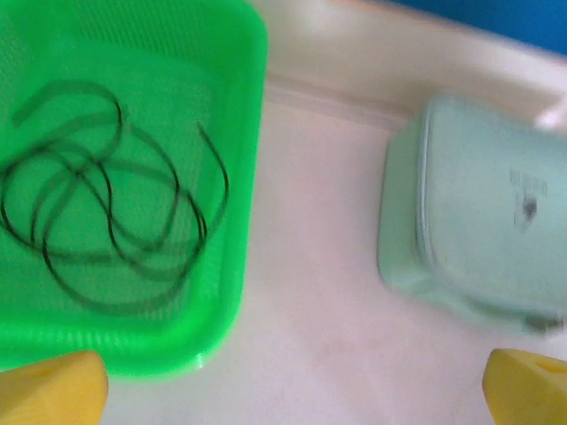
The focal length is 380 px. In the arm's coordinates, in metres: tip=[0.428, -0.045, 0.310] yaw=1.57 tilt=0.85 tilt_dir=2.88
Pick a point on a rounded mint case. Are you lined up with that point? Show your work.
Rounded mint case: pixel (498, 212)
Going straight down, the gripper lands at: (209, 373)
Gap right in the image ≈ 0.279 m
Gap up in the image ≈ 0.152 m
Image right, in the arm's axes = (cos(yaw), sin(yaw)) = (cos(1.57), sin(1.57)) = (0.001, 1.000)
Image up, in the arm's axes = (-sin(yaw), cos(yaw)) = (-1.000, 0.001)
Move = gap right * image right + gap up * image up = 0.279 * (0.001, 1.000) + 0.152 * (-1.000, 0.001) = (-0.152, 0.279) m
New position = tip + move = (0.428, -0.045) + (-0.152, 0.279) = (0.276, 0.234) m
Distance to move = sqrt((-0.152)^2 + 0.279^2) = 0.318 m
Lined up (within 0.02 m)? 0.318 >= 0.02, so no
